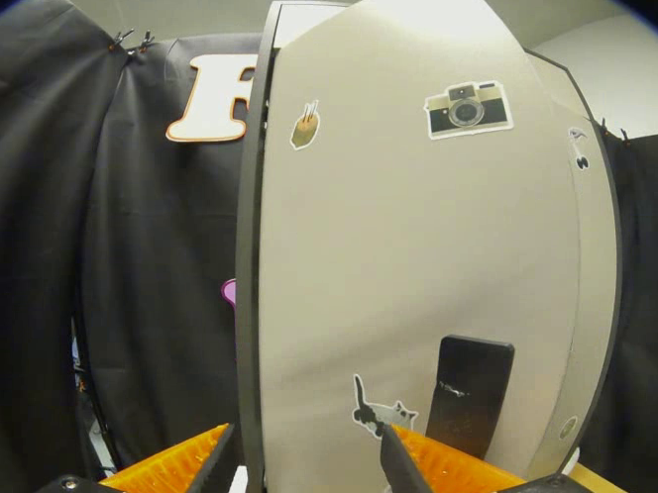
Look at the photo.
### How far into the scene is the spot at pixel (244,419), counting from the camera? Measure in millimetres.
268

### Determine whether the spot at pixel (270,234) is positioned farther from the camera than the spot at pixel (185,375). Reply YES or NO.
NO

### Which is the closer of the two, the spot at pixel (202,385) or the spot at pixel (252,324)?
spot at pixel (252,324)

### Report the depth value at the spot at pixel (226,351). Measure in millimetres.
620

### Please estimate how far the spot at pixel (202,385) lies from the spot at pixel (270,234). Measure in millimetres.
535

### Does the spot at pixel (132,391) sit beyond the 1000 mm mark from the camera? Reply YES or NO.
NO

### How far apart are the spot at pixel (132,391) and the spot at pixel (252,324) in real space, point to point? Measure in millimetres.
528

